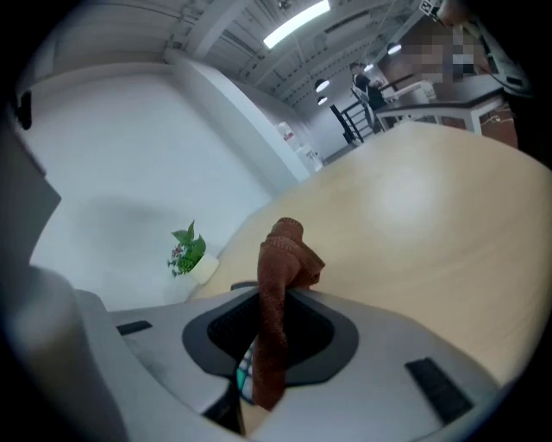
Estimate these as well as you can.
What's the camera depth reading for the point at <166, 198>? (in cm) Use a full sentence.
The estimated depth of the point at <166, 198> from the camera is 56.1 cm.
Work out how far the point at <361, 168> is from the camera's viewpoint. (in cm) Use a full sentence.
Measured from the camera, the point at <361, 168> is 32.1 cm away.
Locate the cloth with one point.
<279, 293>
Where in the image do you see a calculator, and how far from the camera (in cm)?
This photo doesn't show any calculator.
